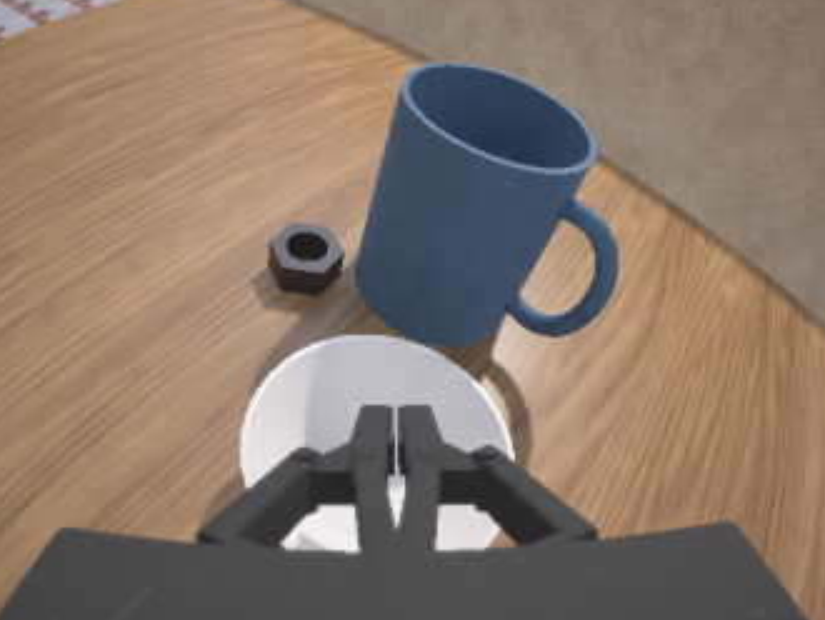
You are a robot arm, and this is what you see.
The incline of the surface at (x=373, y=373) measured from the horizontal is 56 degrees.
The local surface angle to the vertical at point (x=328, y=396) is 35 degrees.
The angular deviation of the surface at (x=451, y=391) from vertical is 32 degrees.
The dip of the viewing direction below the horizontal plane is 48 degrees.
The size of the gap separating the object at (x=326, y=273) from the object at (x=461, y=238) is 0.8 cm.
